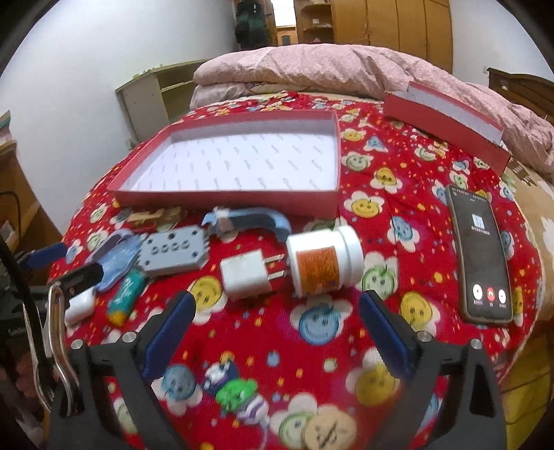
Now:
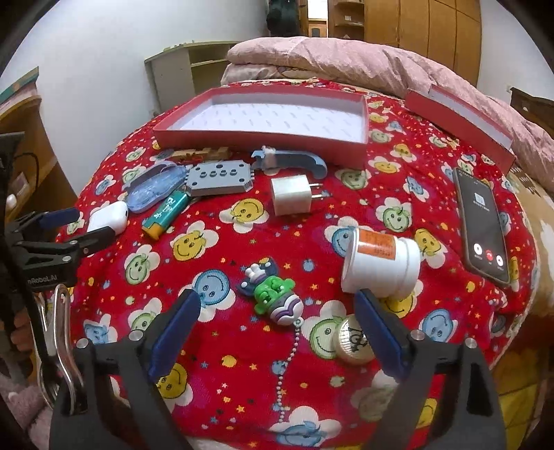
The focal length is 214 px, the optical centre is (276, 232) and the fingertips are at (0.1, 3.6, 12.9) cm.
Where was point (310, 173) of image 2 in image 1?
[271, 237]
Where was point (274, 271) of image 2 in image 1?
[235, 372]
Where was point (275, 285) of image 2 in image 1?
[234, 393]
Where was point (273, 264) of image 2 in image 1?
[233, 365]
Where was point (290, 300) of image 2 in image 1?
[251, 407]
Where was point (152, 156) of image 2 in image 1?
[113, 217]
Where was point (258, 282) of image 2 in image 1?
[219, 386]
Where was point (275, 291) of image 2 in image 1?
[235, 399]
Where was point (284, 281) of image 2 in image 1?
[246, 383]
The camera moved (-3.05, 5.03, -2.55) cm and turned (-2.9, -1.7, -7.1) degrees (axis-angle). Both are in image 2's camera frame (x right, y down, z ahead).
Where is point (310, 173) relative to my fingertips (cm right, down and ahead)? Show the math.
Same point in image 1: (271, 237)
Lens distortion: small
Without the rotation = (271, 237) rotated by (2.9, 1.7, 7.1) degrees = (277, 226)
Shift in y = 226 - 173 = 53 px
Pixels from centre = 226 - 232 = -6 px
Depth = (focal length · move down - pixels from centre · move ahead) / shift = (214 · 5.03 - (-6) · (-2.55)) / 53 = (1076.42 - 15.3) / 53 = 1061.12 / 53 = 20.0 cm
Right of the camera ≈ 3.2 cm
Down from the camera ≈ -5.7 cm
Offset = (right, down, depth) - fingertips = (3.2, -5.7, 20.0) - (0.1, 3.6, 12.9) = (3.1, -9.3, 7.1) cm
Between the fingers? no
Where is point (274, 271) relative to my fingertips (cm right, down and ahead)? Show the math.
Same point in image 1: (235, 372)
Lens distortion: too large to triangulate
Depth ≈ 13.6 cm
Right of the camera = (x - centre x) · depth / focal length = (274 - 276) · 13.6 / 214 = -0.1 cm
Down from the camera = (y - centre y) · depth / focal length = (271 - 232) · 13.6 / 214 = 2.5 cm
Offset = (right, down, depth) - fingertips = (-0.1, 2.5, 13.6) - (0.1, 3.6, 12.9) = (-0.2, -1.1, 0.7) cm
Between the fingers? maybe
